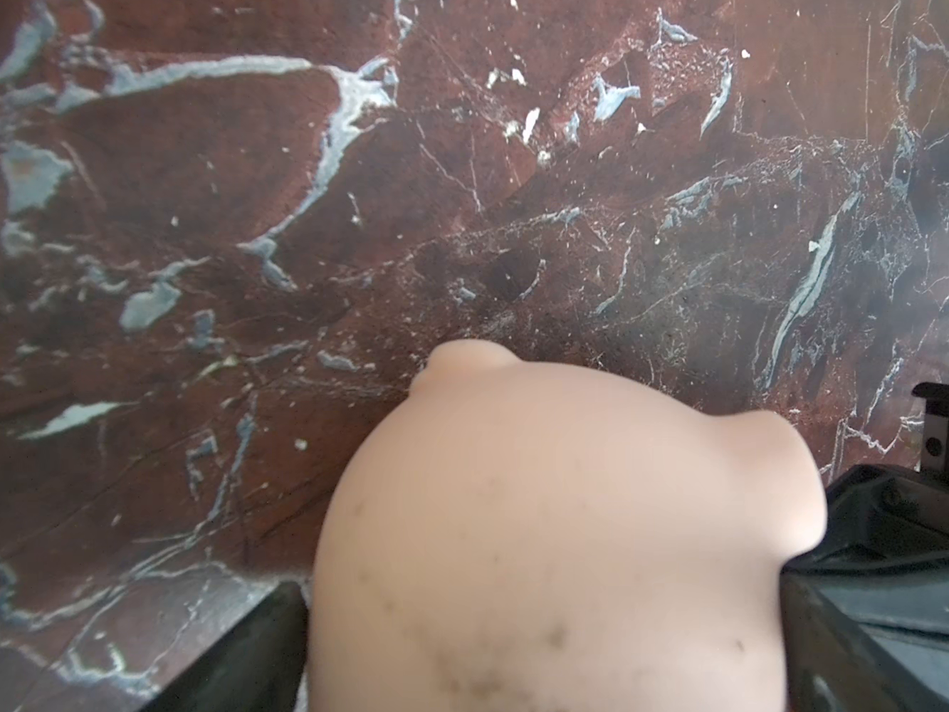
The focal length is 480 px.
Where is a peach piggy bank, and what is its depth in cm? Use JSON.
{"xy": [565, 528], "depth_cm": 7.7}
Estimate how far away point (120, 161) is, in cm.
10.9
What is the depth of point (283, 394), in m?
0.13
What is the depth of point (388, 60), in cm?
13.8
